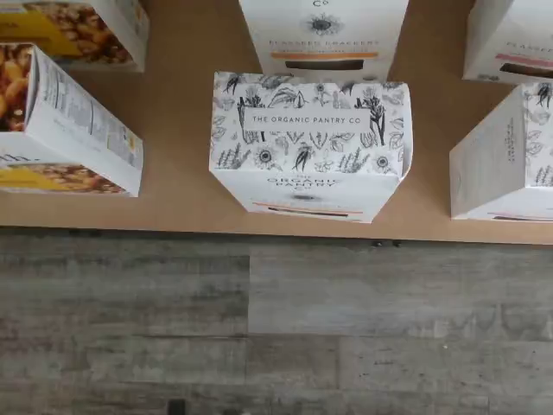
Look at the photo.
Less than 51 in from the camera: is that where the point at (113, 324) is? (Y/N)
Y
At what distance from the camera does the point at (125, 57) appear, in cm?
Estimated at 49.4 cm.
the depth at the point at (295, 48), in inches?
17.4 in.
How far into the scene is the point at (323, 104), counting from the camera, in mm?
314 mm, roughly.
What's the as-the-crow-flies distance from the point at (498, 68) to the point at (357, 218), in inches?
approx 7.2 in
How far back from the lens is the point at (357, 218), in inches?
Depth: 18.4 in.
